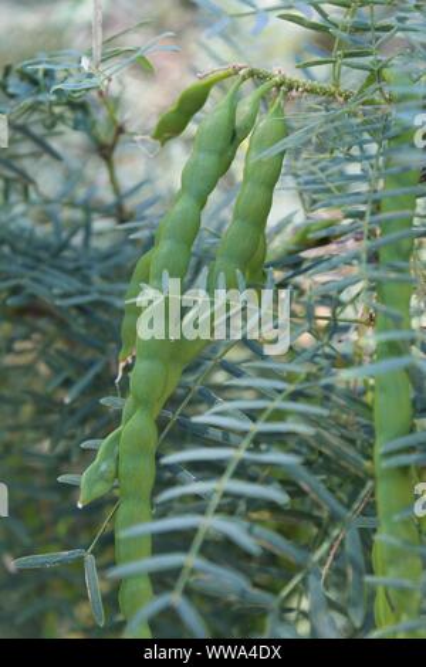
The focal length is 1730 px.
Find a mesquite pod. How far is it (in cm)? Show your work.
Pixel: (144, 264)
Edges: (118, 358), (271, 80)
Apparent size = √((271 − 118)² + (358 − 80)²) = 317 px
Real size ≈ 9.1 cm
Depth = focal length × real size / apparent size = 1730 × 9.1 / 317 = 49.7 cm
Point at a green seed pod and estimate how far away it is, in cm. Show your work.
Pixel: (166, 354)
Edges: (137, 635), (239, 81)
Apparent size = √((239 − 137)² + (635 − 81)²) = 563 px
Real size ≈ 15.9 cm
Depth = focal length × real size / apparent size = 1730 × 15.9 / 563 = 48.9 cm
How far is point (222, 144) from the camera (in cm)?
49.3
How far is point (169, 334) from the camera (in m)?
0.489
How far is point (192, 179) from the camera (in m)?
0.497
